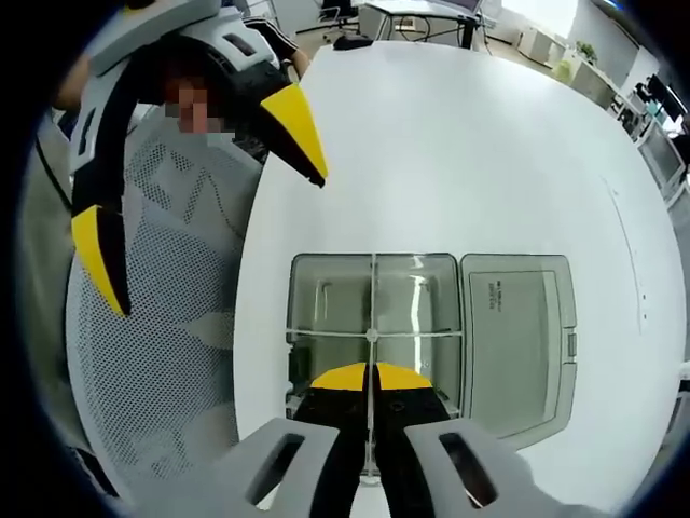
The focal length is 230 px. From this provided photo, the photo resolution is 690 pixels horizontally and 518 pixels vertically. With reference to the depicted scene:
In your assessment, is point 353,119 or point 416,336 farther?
point 353,119

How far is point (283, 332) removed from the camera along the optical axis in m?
0.188

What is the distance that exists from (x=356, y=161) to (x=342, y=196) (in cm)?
5.1

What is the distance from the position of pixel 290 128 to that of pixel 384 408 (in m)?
0.119

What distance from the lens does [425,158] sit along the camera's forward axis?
0.234m

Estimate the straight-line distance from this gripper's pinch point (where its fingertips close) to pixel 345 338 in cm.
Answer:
6.0

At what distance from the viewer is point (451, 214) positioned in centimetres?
21.0

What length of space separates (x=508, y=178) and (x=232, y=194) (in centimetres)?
32.9

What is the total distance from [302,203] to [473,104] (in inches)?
12.34

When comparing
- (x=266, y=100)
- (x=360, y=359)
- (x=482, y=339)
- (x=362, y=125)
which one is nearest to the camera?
(x=266, y=100)

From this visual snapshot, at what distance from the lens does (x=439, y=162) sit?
231 millimetres

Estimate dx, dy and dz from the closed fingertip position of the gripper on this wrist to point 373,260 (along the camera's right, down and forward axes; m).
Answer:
(-0.003, -0.057, 0.031)

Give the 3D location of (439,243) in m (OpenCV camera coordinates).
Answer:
(0.071, -0.018, 0.202)

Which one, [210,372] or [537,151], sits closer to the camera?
[210,372]

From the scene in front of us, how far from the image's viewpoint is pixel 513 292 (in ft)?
0.512

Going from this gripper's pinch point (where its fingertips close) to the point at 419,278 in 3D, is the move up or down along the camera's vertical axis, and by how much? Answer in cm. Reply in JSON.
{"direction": "up", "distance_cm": 4.2}

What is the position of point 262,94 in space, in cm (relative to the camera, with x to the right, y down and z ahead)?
(-4.5, -7.7, 7.5)

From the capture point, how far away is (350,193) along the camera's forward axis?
0.741 ft

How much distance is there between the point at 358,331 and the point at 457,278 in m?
0.090

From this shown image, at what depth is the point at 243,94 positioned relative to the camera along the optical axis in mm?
73

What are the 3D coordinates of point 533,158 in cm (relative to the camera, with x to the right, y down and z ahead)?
(24.1, -14.8, 22.9)

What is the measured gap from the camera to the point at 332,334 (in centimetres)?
18.4

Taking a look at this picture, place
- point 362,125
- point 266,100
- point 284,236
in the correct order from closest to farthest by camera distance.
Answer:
1. point 266,100
2. point 284,236
3. point 362,125

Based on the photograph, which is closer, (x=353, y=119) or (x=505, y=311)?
(x=505, y=311)

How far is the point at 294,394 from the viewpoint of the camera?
0.131 meters

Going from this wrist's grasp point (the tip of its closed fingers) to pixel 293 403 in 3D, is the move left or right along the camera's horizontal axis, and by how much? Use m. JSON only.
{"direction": "left", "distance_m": 0.057}

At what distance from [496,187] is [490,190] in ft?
0.040
